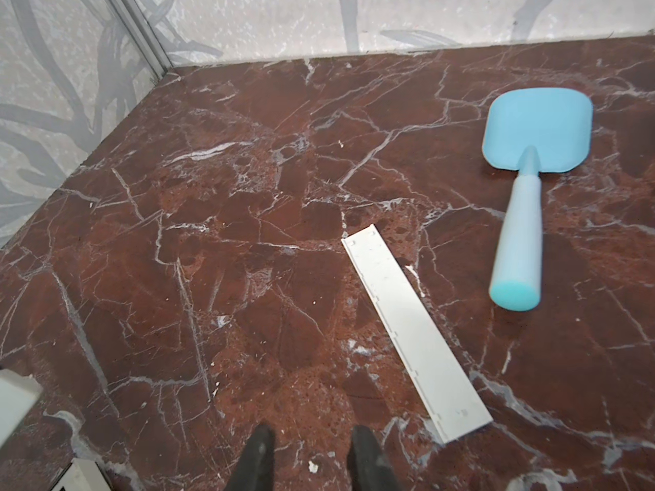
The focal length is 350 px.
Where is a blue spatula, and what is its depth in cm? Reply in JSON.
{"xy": [538, 129], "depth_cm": 27.6}
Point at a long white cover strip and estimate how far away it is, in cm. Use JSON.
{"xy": [459, 414], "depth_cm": 19.4}
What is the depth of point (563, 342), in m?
0.201
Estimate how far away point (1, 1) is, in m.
0.471
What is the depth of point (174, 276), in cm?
32.7
